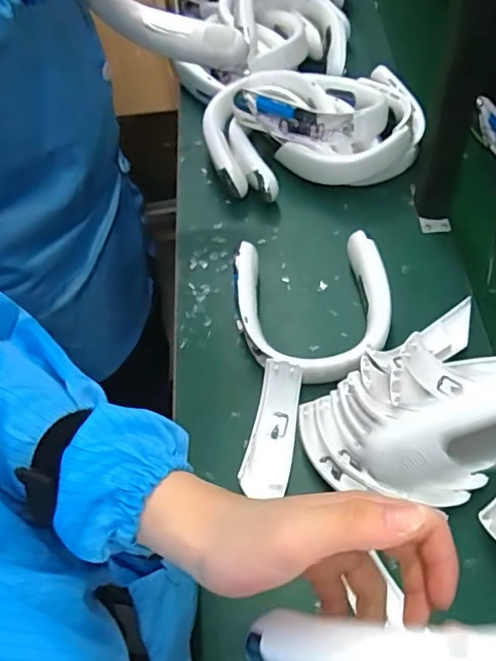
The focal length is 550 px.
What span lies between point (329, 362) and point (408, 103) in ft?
1.515

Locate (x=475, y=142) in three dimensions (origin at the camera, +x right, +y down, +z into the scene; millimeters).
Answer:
(387, -311, 901)

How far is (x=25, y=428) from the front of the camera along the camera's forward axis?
0.289 m

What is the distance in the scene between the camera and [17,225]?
68.8 centimetres

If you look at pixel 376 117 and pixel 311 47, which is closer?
pixel 376 117

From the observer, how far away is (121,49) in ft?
3.648

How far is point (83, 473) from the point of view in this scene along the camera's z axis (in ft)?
0.861

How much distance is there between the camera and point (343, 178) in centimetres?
80.2

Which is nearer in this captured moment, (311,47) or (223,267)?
(223,267)

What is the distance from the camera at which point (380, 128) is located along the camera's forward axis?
0.832 meters

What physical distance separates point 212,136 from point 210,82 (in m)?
0.173

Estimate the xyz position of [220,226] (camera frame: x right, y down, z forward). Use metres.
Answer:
(-0.032, -0.147, 0.821)

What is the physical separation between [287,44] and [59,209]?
53.2 cm

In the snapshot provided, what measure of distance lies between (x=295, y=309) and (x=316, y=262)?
79 mm

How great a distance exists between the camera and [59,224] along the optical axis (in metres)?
0.718

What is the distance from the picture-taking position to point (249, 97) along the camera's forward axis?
2.754 ft

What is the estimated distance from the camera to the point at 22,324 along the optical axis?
1.224 feet

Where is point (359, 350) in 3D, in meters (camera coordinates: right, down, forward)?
(0.130, 0.025, 0.606)

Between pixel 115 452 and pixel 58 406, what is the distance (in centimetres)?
5.4

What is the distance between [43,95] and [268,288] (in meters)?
0.328
